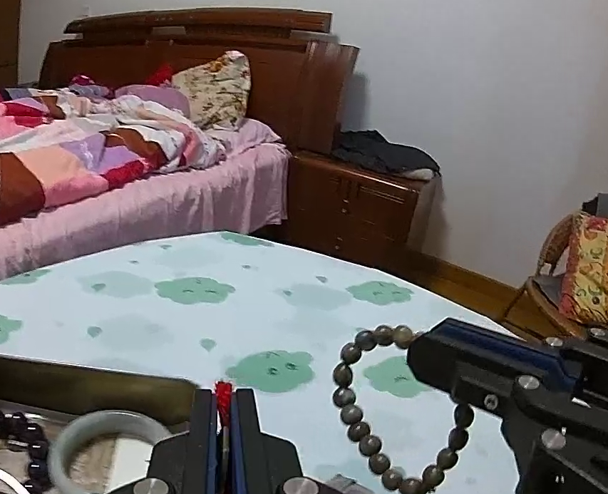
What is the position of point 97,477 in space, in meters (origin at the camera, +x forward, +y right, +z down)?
(0.195, -0.109, 0.126)

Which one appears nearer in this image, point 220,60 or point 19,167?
point 19,167

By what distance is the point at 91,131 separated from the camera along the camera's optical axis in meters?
1.189

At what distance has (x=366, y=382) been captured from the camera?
12.55 inches

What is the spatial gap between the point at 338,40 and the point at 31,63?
2470mm

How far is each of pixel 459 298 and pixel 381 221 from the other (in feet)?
1.757

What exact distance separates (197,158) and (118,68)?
1204mm

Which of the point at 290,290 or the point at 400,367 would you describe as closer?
the point at 400,367

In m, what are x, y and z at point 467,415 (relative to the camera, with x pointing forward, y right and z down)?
(0.143, 0.062, 0.058)

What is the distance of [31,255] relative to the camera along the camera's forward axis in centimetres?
77.3

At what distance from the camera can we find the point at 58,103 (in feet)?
4.632

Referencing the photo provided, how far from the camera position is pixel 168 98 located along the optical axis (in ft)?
5.333

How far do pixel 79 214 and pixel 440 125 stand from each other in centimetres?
149.9

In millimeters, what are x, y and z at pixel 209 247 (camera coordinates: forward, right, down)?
(465, -102, 0)

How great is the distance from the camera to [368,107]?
1907 mm

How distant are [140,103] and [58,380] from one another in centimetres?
142.4

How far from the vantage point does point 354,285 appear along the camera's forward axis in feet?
1.467

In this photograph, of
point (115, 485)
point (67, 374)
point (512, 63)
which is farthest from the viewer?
point (512, 63)

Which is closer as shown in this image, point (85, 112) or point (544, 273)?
point (544, 273)

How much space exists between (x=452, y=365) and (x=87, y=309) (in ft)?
0.981

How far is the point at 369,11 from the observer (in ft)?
5.780

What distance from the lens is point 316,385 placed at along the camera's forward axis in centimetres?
30.6

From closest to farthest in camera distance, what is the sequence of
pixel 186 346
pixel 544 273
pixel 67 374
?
pixel 67 374
pixel 186 346
pixel 544 273
